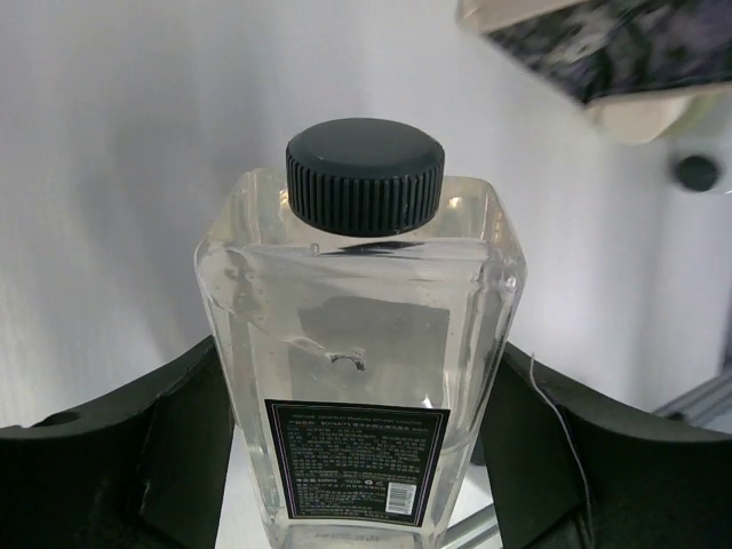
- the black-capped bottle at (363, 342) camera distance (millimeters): 105
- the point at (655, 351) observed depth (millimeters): 497
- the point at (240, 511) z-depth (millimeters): 246
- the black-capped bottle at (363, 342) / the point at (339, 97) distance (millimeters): 167
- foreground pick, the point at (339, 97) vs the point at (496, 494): point at (496, 494)
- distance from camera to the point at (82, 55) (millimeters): 170
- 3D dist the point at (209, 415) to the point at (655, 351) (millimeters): 535
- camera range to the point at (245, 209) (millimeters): 116
